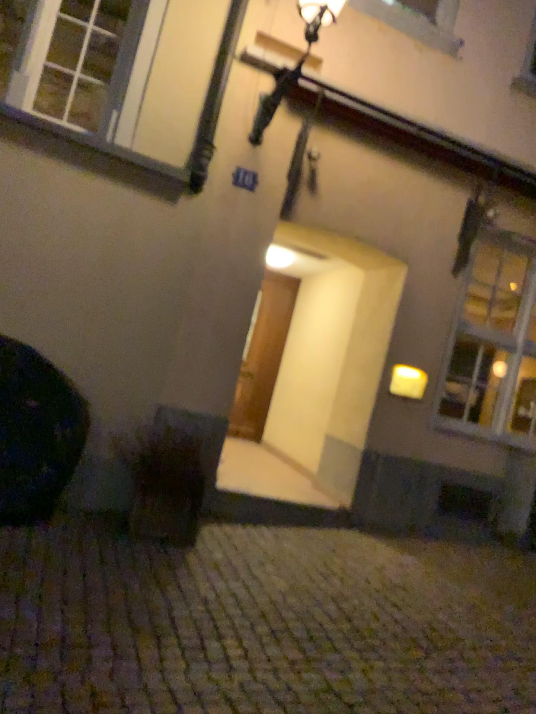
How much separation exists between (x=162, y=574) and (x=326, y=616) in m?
1.04

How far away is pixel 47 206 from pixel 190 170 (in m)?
1.16

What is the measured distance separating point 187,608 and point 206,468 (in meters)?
1.35

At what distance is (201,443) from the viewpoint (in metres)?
4.57

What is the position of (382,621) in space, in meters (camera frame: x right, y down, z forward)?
(0.69, 1.63, 3.58)

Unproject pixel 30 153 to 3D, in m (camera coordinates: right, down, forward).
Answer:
(-1.80, -1.49, 4.58)

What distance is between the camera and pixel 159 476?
4.52 meters

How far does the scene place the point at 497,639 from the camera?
3691mm

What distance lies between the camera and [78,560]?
373 cm

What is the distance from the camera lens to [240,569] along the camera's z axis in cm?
399

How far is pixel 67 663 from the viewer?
263cm

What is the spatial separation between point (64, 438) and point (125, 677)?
2.15m

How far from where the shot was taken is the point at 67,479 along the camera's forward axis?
14.6 ft

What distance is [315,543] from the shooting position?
470cm

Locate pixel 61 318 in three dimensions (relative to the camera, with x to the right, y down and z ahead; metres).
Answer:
(-1.62, -0.25, 4.72)

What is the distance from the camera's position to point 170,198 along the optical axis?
195 inches

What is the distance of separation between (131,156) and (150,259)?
84 cm
